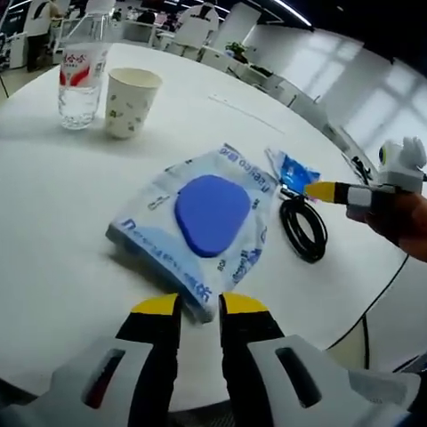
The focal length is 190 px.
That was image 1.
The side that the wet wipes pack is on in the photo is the left.
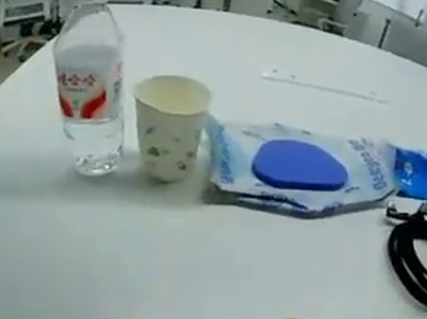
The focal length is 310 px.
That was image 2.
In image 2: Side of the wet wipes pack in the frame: right.
